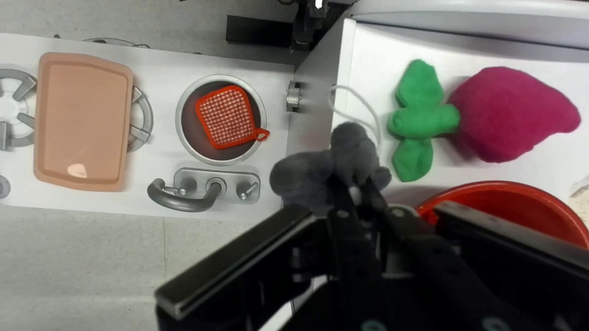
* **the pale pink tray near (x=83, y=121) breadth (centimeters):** 15.7
